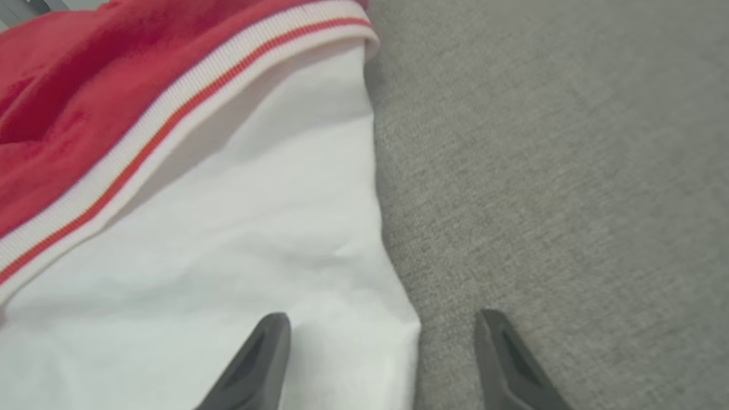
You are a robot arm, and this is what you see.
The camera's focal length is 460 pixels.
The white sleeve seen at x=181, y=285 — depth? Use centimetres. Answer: 10.8 centimetres
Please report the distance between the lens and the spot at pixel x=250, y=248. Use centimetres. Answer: 10.7 centimetres
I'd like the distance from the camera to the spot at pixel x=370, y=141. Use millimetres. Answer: 122 millimetres
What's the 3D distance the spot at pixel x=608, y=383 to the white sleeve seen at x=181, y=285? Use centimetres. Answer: 9.3 centimetres
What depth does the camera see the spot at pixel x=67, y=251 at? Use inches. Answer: 4.8 inches
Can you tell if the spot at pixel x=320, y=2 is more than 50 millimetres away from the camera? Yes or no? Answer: Yes
